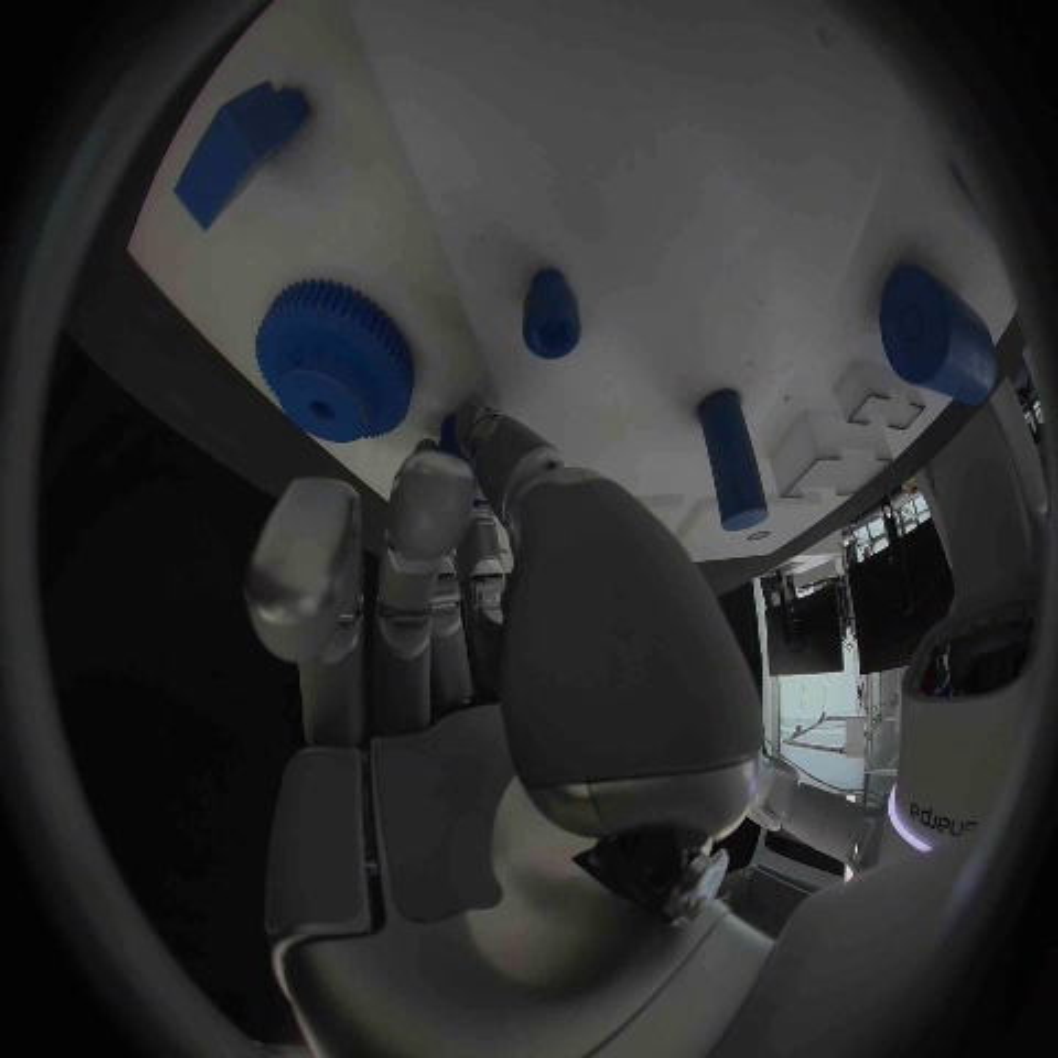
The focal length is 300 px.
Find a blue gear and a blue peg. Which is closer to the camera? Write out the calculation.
Blue gear: pixel (336, 360), depth ≈ 7.8 cm
Blue peg: pixel (547, 309), depth ≈ 5.7 cm
Compare the depths: 5.7 < 7.8
Closer: blue peg
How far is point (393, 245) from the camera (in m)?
0.064
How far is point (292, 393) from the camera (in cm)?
8.1
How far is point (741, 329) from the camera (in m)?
0.066
